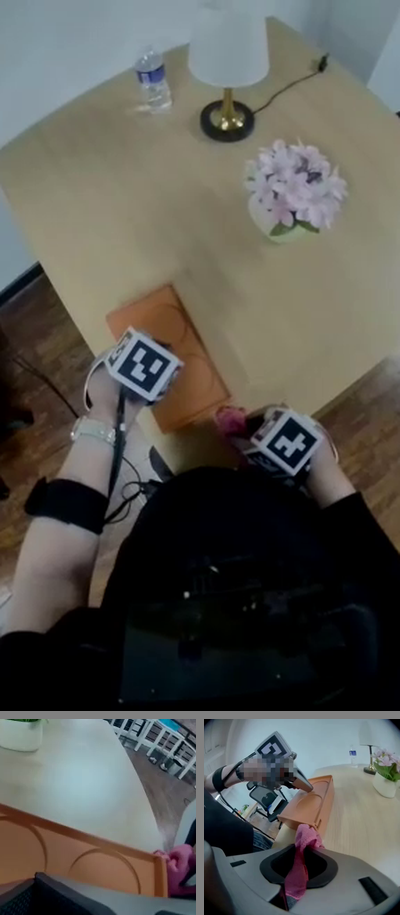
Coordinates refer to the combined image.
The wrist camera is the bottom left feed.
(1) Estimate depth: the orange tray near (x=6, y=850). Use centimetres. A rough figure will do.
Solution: about 9 centimetres
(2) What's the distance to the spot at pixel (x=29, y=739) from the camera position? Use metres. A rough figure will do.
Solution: about 0.26 metres
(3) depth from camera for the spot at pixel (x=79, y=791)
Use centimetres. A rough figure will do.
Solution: about 28 centimetres
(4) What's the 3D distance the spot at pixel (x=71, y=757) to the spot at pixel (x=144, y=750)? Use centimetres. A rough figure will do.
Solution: about 385 centimetres
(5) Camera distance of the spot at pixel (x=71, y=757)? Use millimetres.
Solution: about 348 millimetres
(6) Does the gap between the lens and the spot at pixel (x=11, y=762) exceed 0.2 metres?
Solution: yes
